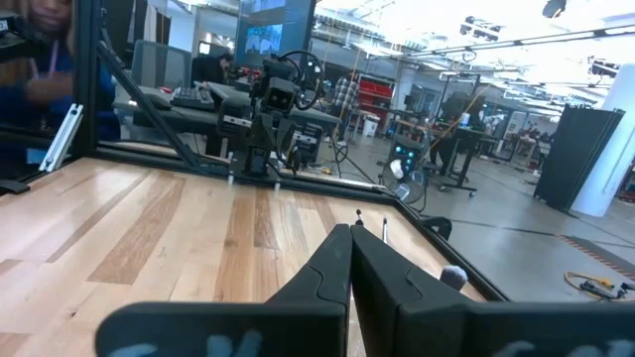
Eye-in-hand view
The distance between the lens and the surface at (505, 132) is five hundred one centimetres.
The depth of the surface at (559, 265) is two hundred ninety-five centimetres.
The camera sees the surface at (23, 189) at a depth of forty-eight centimetres.
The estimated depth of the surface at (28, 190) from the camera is forty-nine centimetres.
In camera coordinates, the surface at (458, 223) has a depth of three hundred forty-two centimetres.
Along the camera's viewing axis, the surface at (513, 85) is four hundred eighty-seven centimetres out.
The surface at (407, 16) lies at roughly four hundred sixty-five centimetres from the camera.
